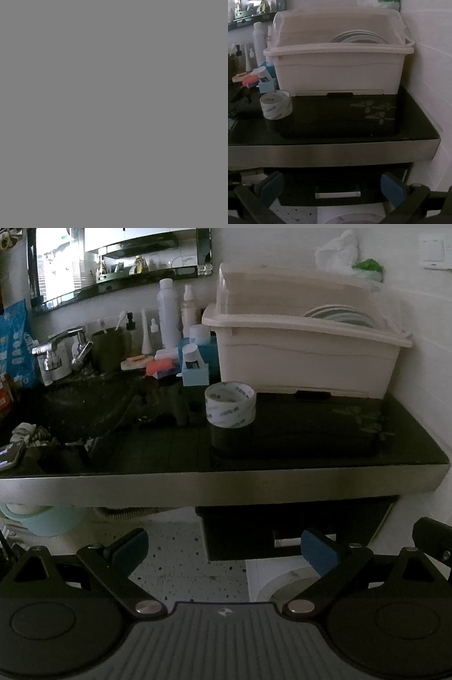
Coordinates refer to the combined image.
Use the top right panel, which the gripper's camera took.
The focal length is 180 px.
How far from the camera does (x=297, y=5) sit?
669mm

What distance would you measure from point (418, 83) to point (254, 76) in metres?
0.586

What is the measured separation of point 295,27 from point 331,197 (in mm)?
559

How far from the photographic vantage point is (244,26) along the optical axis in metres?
0.670

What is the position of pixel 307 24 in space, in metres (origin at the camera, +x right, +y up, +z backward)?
(-0.106, 0.293, -0.557)

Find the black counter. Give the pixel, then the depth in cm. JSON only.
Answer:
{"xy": [420, 125], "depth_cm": 42.2}

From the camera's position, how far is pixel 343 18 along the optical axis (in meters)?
0.563

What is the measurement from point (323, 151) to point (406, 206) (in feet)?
1.058

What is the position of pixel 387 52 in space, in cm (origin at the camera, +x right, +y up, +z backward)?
(13.0, 16.3, -47.5)

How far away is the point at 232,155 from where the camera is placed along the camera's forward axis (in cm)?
37.6

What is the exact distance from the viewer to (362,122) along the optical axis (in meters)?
0.434

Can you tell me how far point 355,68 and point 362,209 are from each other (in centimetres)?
51.6

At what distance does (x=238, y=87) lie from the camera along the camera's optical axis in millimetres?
658

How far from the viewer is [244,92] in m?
0.599

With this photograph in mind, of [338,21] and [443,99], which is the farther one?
[338,21]

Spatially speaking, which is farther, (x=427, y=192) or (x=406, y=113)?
(x=406, y=113)

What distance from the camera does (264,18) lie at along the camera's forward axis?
0.665m

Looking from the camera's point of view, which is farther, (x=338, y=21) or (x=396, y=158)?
(x=338, y=21)

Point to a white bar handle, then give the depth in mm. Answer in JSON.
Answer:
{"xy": [337, 195], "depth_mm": 527}
